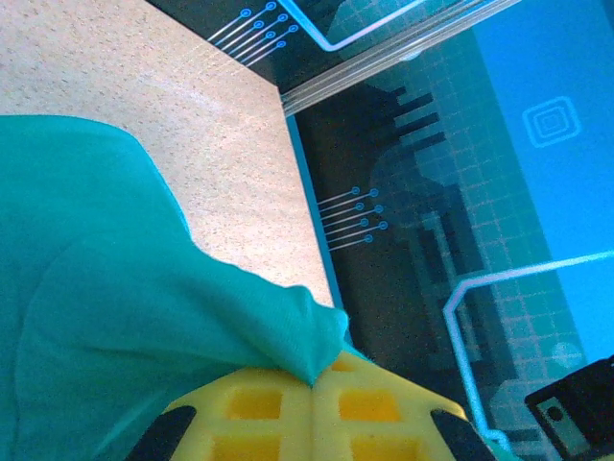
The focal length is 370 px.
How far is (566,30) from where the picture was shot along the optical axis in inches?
25.58

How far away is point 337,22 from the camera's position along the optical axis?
2.239ft

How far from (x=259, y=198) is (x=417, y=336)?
0.421 m

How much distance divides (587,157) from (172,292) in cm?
75.7

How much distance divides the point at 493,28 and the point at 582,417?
751 mm

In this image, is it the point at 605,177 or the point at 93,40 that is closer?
the point at 93,40

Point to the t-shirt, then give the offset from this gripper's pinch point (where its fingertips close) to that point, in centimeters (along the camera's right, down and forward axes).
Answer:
[115,317], offset (-4.6, -1.4, -0.6)

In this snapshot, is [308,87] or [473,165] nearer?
[473,165]

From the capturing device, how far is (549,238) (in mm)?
651

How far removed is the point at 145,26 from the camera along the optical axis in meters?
0.514

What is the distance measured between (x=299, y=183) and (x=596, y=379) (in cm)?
67.1

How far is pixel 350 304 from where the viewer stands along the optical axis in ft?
2.694

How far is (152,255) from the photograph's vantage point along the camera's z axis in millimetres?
89

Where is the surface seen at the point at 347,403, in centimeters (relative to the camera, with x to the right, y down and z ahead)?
(0.8, 3.3, 7.0)

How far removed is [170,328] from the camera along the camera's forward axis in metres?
0.081

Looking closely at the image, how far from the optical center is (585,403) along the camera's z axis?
16.2cm

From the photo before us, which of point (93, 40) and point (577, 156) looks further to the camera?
point (577, 156)

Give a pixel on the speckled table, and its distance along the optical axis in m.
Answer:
[192, 106], 0.556 m

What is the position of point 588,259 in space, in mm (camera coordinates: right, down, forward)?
(475, 50, 622)
